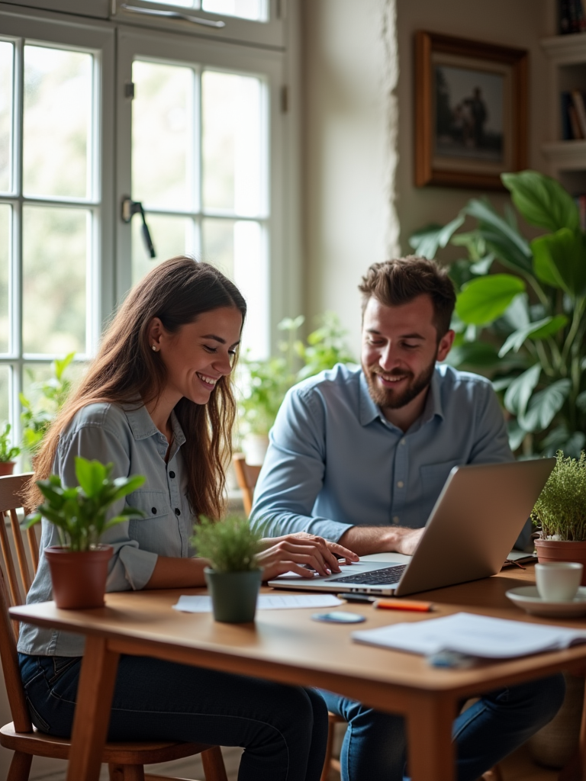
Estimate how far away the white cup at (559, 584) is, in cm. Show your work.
Edge pixels: (535, 579), (581, 579)
Real size across the line of sight ≈ 7.8 cm
Apparent size = 581 − 535 = 46 px
Focal length ≈ 1520 px
Distance from the camera = focal length × real size ÷ apparent size = 1520 × 7.8 ÷ 46 = 257.7 cm
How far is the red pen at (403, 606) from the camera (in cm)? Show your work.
Edge pixels: (374, 603), (433, 607)
Real size across the line of sight ≈ 10.3 cm
Apparent size = √((433 − 374)² + (607 − 603)²) = 59 px
Distance from the camera = focal length × real size ÷ apparent size = 1520 × 10.3 ÷ 59 = 265.4 cm
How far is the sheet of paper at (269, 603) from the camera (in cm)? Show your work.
Edge pixels: (176, 604), (343, 602)
Real size across the line of sight ≈ 29.7 cm
Apparent size = √((343 − 176)² + (604 − 602)²) = 167 px
Distance from the camera = focal length × real size ÷ apparent size = 1520 × 29.7 ÷ 167 = 270.3 cm
